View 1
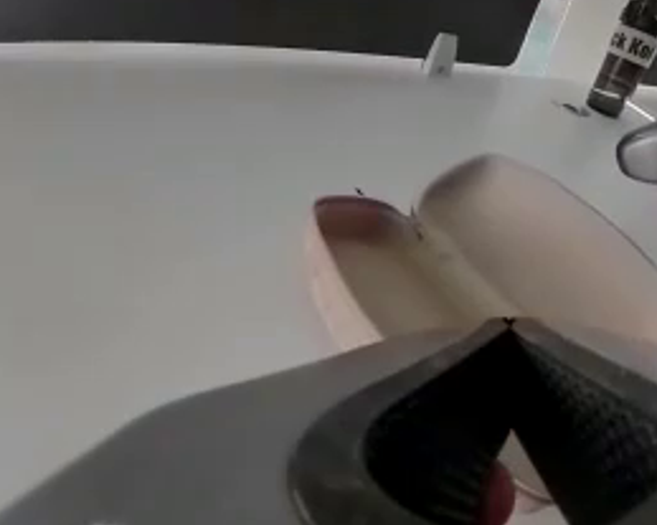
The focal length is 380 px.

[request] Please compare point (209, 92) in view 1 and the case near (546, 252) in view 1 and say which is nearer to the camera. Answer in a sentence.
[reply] Comparing how far point (209, 92) in view 1 and the case near (546, 252) in view 1 are from the camera, the nearer is the case near (546, 252) in view 1.
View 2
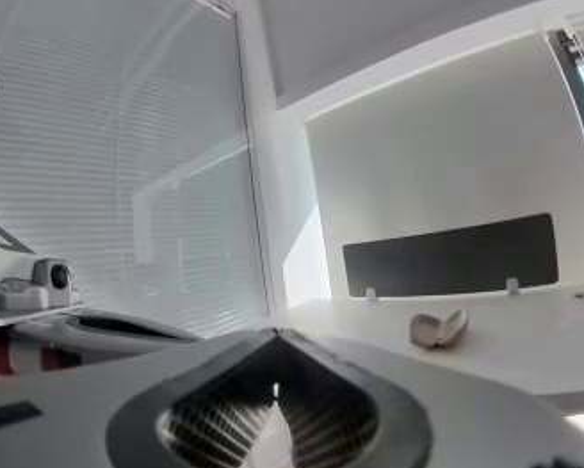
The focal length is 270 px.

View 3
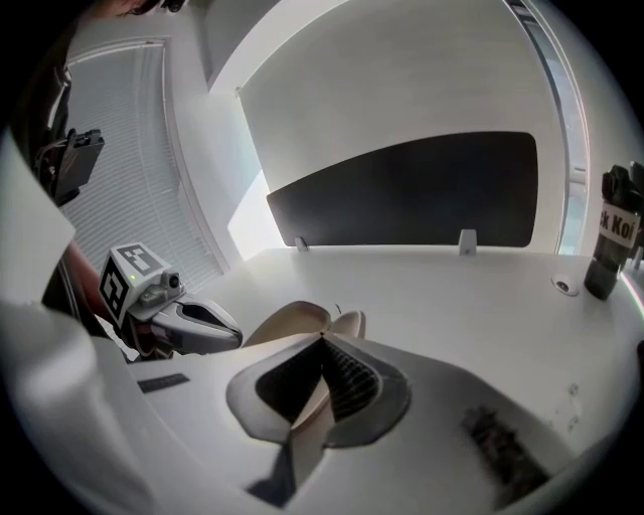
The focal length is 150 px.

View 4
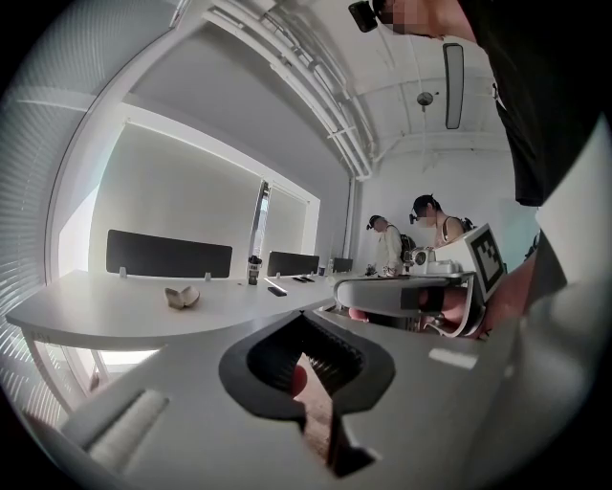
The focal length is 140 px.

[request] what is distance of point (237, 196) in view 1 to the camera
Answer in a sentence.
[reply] The camera is separated from point (237, 196) in view 1 by 25.0 cm.
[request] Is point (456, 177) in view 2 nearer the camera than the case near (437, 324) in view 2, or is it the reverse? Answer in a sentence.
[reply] Between point (456, 177) in view 2 and the case near (437, 324) in view 2, the one more in the foreground is the case near (437, 324) in view 2.
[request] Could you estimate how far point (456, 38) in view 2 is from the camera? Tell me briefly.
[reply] The depth of point (456, 38) in view 2 is 86.8 cm.
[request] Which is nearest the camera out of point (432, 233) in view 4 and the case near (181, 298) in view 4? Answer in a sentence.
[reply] Of point (432, 233) in view 4 and the case near (181, 298) in view 4, nearest the camera position is the case near (181, 298) in view 4.
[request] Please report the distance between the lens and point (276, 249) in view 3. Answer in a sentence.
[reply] The distance between the lens and point (276, 249) in view 3 is 74.4 cm.
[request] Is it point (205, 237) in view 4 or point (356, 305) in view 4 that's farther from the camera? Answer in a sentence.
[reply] Of the two, point (205, 237) in view 4 and point (356, 305) in view 4, the farther is point (205, 237) in view 4.
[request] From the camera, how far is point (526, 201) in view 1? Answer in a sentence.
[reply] Measured from the camera, point (526, 201) in view 1 is 20.2 cm away.
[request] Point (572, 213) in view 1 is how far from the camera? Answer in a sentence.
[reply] The estimated depth of point (572, 213) in view 1 from the camera is 18.4 cm.
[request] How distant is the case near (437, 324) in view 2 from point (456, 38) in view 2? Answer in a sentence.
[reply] Between point (456, 38) in view 2 and the case near (437, 324) in view 2, the distance is 113.2 cm.
